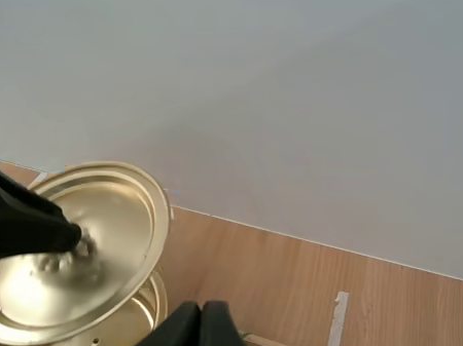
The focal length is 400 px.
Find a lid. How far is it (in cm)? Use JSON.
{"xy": [41, 299], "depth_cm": 29.2}
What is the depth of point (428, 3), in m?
0.26
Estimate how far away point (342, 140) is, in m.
0.37
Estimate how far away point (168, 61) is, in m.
0.36
